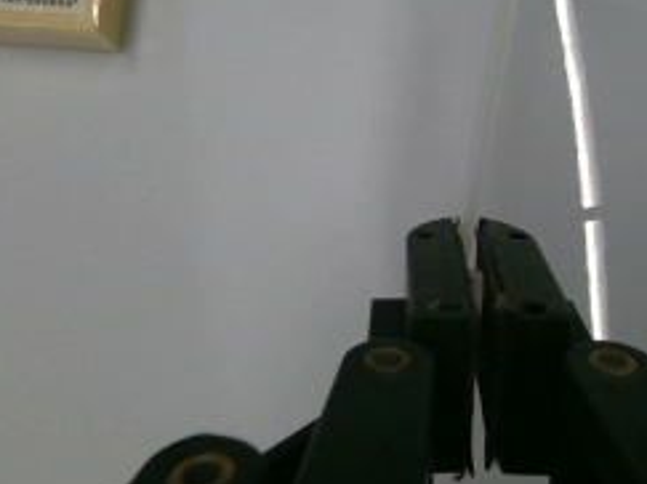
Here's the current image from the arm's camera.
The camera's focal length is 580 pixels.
Input: Is the spot at (14, 144) or is the spot at (528, 333) the farther one from the camera?
Output: The spot at (14, 144) is deeper.
Input: In three-dimensional space, how far apart are the spot at (105, 309) and the spot at (137, 434)?
Output: approx 1.1 in
Input: Tell me the distance from the viewpoint to the spot at (517, 70).
Output: About 4.8 in from the camera.
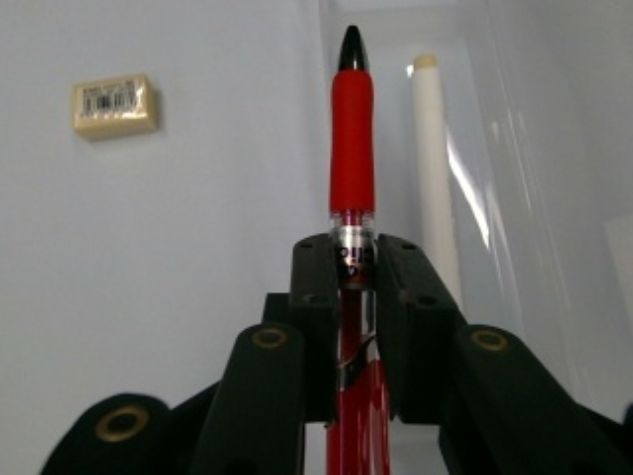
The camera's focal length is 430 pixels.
Input: Is the spot at (388, 311) or is the spot at (562, 311) the farther one from the camera?
Output: The spot at (562, 311) is deeper.
Input: In three-dimensional space, how far apart are the spot at (562, 311) and the white stick at pixel (434, 157)?
Output: approx 3.1 in
Input: Tell me the distance from the viewpoint to the white stick at pixel (434, 157).
Output: About 7.1 in from the camera.
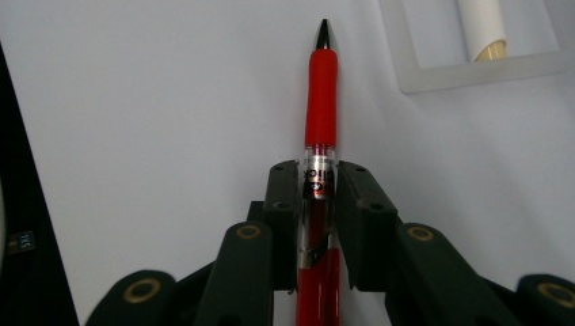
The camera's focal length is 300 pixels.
Input: Is the spot at (155, 46) or is the spot at (354, 167) the farther one from the camera?
Output: The spot at (155, 46) is deeper.
Input: In three-dimensional space, how far apart are the red pen at pixel (322, 102) and the spot at (556, 141)?
Output: approx 3.7 in
Input: Tell me the distance from the viewpoint to the red pen at pixel (322, 102).
Output: About 4.4 in from the camera.
